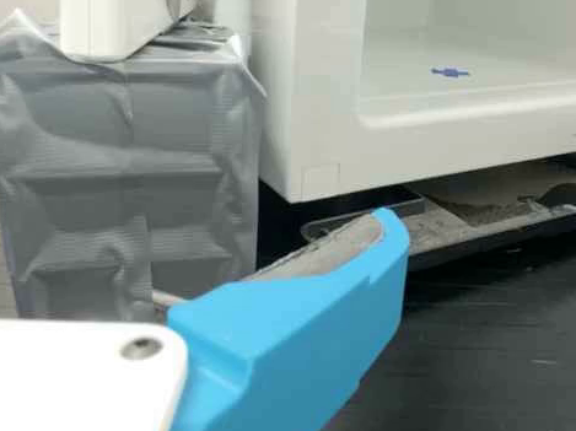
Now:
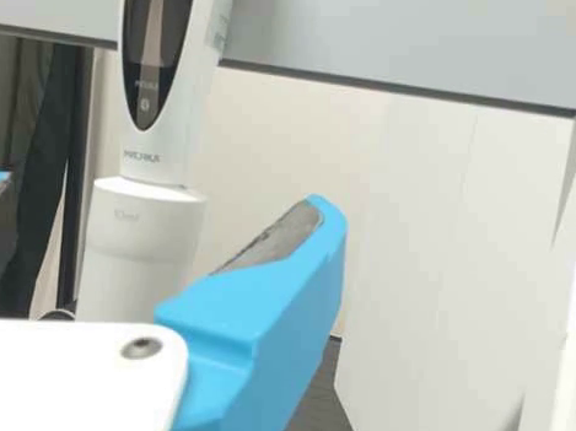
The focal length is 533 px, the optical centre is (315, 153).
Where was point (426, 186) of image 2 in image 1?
out of view
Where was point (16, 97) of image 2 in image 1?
out of view
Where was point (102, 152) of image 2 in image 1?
out of view
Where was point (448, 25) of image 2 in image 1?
out of view
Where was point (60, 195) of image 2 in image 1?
out of view
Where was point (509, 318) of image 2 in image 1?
out of view
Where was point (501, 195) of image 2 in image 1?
out of view
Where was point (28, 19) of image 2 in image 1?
out of view
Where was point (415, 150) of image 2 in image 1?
out of view
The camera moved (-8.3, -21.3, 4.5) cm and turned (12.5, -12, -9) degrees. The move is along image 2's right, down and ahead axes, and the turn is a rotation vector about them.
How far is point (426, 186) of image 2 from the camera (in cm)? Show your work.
Match in image 1: out of view, so can't triangulate
Depth by eye: about 37.9 cm
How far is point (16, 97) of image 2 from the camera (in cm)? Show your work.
Match in image 1: out of view, so can't triangulate
Depth by eye: about 108.9 cm
